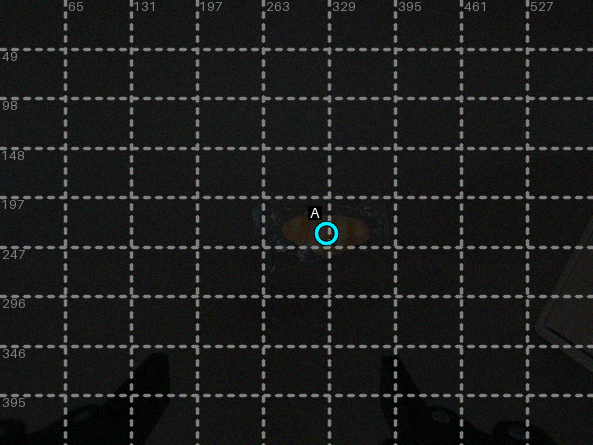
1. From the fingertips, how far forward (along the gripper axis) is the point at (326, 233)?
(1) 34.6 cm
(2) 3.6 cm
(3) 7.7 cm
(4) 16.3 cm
(1)
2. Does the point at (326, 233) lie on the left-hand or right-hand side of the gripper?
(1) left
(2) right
(2)
